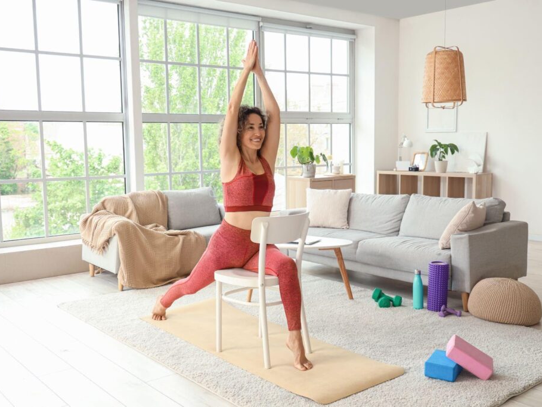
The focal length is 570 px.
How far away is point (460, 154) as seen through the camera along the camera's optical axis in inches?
304

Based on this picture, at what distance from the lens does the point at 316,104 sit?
816cm

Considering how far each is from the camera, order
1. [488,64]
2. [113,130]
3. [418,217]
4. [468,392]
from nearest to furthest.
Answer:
[468,392] < [418,217] < [113,130] < [488,64]

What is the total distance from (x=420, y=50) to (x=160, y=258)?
518 centimetres

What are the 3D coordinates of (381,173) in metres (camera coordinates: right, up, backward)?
(1.60, 0.44, -8.24)

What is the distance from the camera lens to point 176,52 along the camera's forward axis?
6.66 metres

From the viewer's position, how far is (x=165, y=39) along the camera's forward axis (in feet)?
21.5

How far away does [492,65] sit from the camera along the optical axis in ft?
24.0

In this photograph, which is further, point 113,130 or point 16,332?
point 113,130

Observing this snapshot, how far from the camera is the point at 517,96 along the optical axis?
7.08 metres

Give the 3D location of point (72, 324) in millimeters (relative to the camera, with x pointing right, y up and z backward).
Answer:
(-1381, -844, -3984)

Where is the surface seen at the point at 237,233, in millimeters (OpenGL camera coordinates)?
(-194, -175, -3308)

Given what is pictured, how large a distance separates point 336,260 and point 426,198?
1.01 m

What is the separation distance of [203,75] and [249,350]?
432 cm

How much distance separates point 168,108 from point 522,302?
4424 millimetres

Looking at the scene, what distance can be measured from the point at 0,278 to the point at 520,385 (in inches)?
173

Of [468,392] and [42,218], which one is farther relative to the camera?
[42,218]

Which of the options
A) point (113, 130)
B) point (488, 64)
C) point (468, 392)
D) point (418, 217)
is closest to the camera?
point (468, 392)

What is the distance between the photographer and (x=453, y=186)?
7.58 meters

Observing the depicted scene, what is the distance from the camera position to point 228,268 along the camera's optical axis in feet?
11.0

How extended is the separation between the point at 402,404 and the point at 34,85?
4.76 meters

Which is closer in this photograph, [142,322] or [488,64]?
[142,322]

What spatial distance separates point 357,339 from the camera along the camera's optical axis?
11.6 ft
